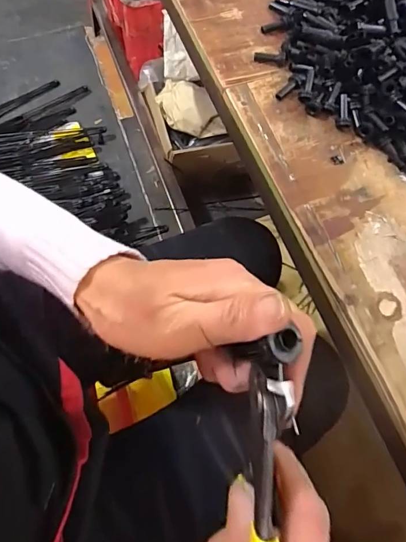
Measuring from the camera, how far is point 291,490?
0.241m

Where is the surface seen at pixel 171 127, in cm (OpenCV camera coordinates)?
(-8.2, -37.8, 99.8)

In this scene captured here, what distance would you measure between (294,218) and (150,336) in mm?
244

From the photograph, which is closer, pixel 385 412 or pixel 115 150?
pixel 385 412

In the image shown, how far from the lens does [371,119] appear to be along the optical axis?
1.432 ft

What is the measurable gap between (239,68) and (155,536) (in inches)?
18.36

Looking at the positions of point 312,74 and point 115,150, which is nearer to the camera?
point 312,74

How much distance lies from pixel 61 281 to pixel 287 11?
454 mm

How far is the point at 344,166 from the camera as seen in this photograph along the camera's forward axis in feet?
1.447

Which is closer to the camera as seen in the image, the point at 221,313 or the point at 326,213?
the point at 221,313

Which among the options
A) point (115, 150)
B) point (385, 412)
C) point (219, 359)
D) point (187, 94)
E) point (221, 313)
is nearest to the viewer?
point (221, 313)

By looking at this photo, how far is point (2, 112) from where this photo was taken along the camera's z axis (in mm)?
1142

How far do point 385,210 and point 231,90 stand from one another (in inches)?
8.38

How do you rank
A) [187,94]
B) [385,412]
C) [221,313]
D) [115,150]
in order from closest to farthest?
[221,313]
[385,412]
[187,94]
[115,150]

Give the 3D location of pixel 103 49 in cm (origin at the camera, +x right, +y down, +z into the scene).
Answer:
(-35.3, -77.9, 126.3)

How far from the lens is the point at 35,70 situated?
1192 mm

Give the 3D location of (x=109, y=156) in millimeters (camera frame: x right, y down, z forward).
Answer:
(-286, -355, 1182)

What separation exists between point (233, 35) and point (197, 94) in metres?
0.497

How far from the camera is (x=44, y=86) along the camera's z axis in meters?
1.191

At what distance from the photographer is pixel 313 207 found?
42.5 centimetres

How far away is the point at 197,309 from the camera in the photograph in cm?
21.8

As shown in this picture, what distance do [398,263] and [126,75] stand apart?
1.021 meters

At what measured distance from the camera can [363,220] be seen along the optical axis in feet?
1.412
